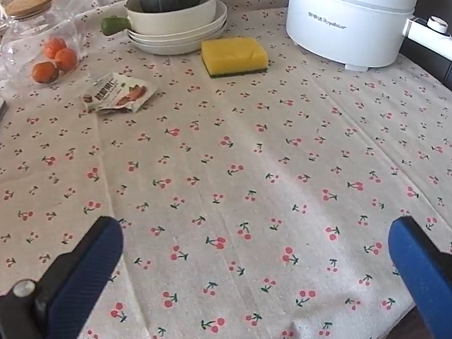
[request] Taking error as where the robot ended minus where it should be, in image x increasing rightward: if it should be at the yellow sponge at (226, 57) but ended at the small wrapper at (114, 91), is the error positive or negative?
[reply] Negative.
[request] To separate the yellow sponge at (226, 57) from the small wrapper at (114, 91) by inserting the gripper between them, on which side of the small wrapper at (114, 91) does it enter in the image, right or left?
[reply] Right.
